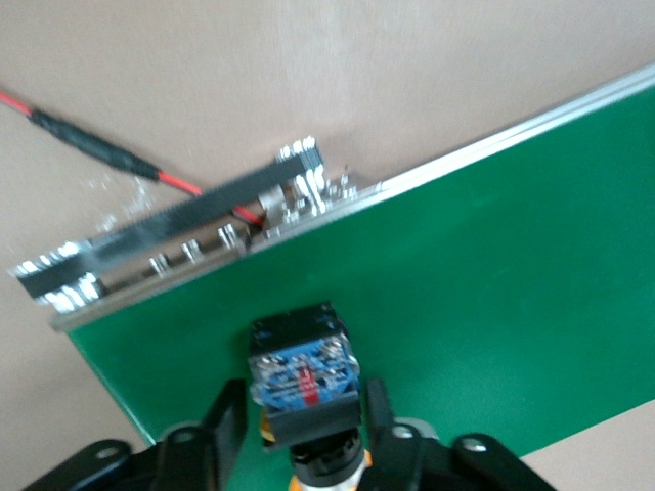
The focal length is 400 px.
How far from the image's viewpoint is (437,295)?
0.533ft

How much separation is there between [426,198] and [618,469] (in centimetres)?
31.5

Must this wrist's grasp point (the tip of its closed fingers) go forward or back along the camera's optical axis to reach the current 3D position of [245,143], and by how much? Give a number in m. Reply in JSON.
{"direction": "forward", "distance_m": 0.037}

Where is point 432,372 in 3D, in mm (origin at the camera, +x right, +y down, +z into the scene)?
(44, 54, 173)

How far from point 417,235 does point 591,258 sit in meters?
0.079

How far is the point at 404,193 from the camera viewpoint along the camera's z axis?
0.487ft

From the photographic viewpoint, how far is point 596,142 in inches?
6.04

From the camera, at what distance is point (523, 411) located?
18.5cm

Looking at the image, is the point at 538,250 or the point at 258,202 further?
the point at 258,202

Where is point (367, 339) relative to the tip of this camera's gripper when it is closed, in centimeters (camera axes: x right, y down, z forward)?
(2.6, -2.5, 0.0)

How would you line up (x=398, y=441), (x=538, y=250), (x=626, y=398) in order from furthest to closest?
(x=626, y=398) → (x=538, y=250) → (x=398, y=441)

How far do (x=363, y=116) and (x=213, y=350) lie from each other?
13.6 cm

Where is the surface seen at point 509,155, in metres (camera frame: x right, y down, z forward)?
(0.068, -0.036, 0.150)

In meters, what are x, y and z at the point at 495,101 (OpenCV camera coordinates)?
(0.089, -0.080, 0.214)

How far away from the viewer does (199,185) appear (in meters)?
0.203

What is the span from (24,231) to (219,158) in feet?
0.346

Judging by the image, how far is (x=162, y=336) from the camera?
153 millimetres

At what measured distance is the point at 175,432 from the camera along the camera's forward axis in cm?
11.6

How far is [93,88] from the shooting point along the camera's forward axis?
0.605 feet

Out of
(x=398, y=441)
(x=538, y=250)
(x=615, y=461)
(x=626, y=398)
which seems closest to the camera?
(x=398, y=441)

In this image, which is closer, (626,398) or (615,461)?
(626,398)

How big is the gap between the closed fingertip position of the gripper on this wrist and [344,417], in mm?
28

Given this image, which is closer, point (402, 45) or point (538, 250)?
point (538, 250)

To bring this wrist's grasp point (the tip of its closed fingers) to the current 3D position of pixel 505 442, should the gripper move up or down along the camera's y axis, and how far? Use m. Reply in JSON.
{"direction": "down", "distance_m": 0.030}

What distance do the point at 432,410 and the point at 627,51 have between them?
21.9 cm

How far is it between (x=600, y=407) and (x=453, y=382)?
0.078 meters

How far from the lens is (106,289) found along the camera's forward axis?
0.502 ft
